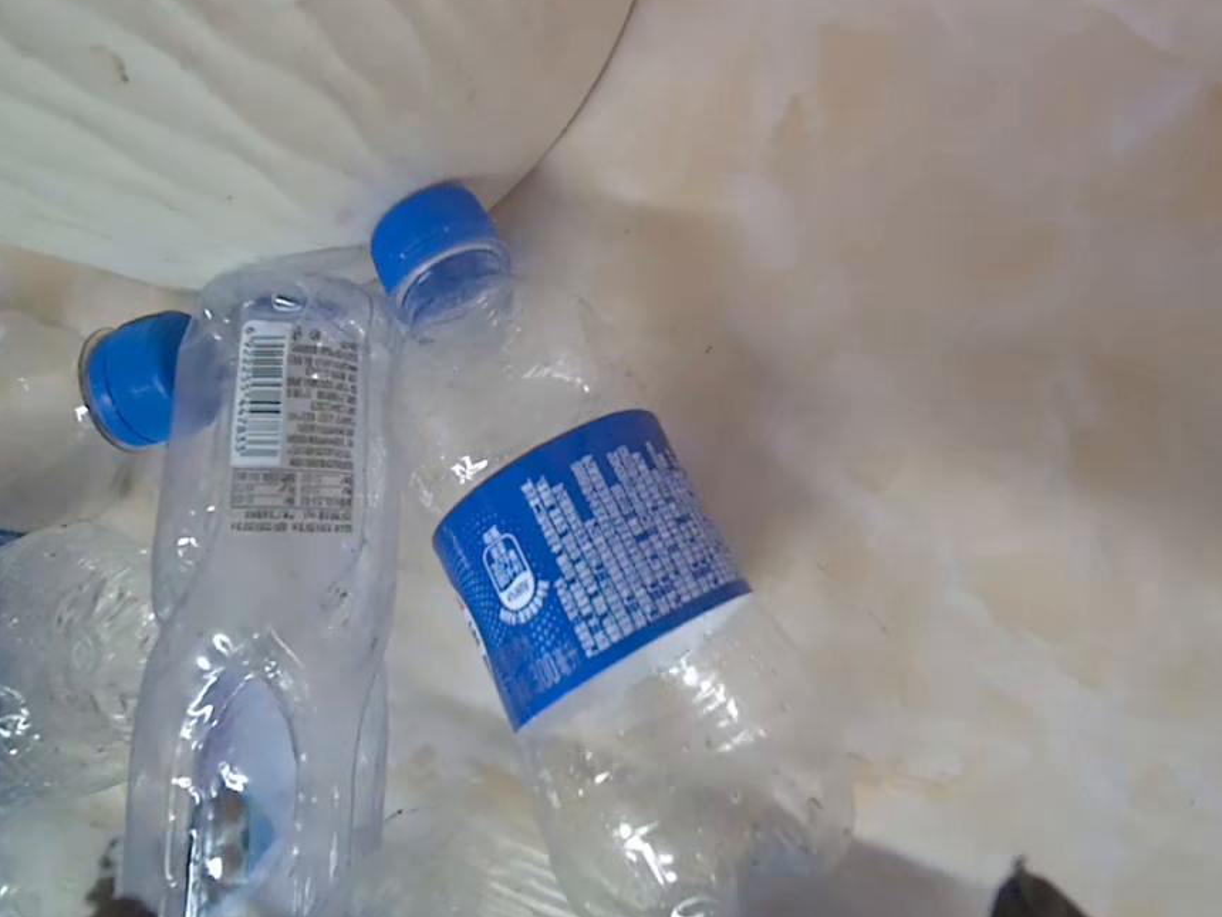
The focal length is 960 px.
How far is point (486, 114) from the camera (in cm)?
22.0
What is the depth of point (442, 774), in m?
0.240
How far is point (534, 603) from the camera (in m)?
0.180
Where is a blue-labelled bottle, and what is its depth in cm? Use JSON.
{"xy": [593, 570], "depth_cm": 17.8}
